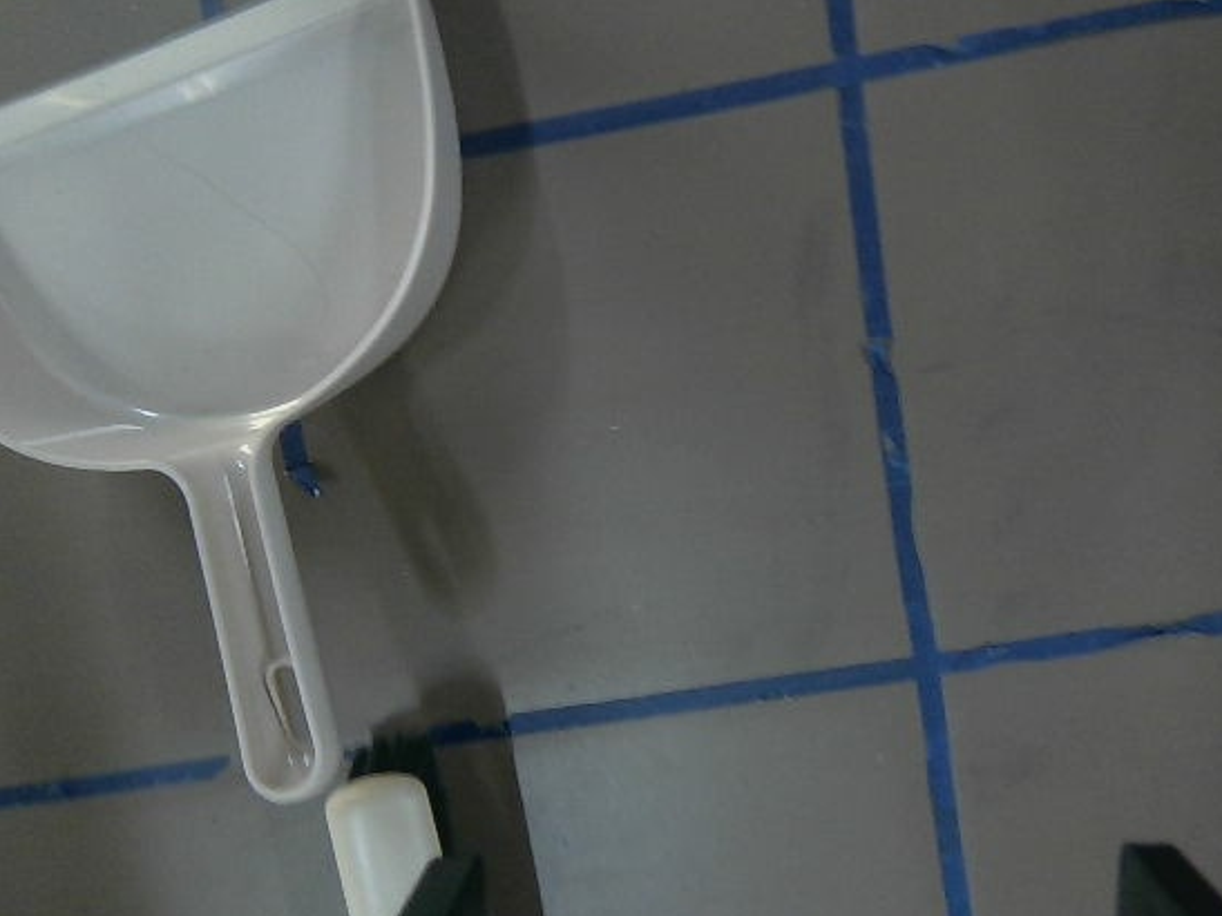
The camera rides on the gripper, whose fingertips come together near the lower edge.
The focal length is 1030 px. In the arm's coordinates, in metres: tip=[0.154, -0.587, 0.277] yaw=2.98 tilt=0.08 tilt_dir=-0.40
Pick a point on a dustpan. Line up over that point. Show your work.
Dustpan: at (199, 251)
Going straight down, the gripper lands at: (802, 586)
Error right in the image: about -0.252 m
Error up in the image: about 0.146 m
Image right, in the arm's axes = (cos(yaw), sin(yaw)) = (cos(2.98), sin(2.98)) = (-0.987, 0.161)
Image up, in the arm's axes = (-sin(yaw), cos(yaw)) = (-0.161, -0.987)
Move = error right * image right + error up * image up = -0.252 * (-0.987, 0.161) + 0.146 * (-0.161, -0.987) = (0.225, -0.185) m
Goal = tip + move = (0.154, -0.587) + (0.225, -0.185) = (0.379, -0.772) m
Length of the move = sqrt(0.225^2 + (-0.185)^2) = 0.291 m
Already lined up (within 0.02 m)? 0.291 >= 0.02, so no
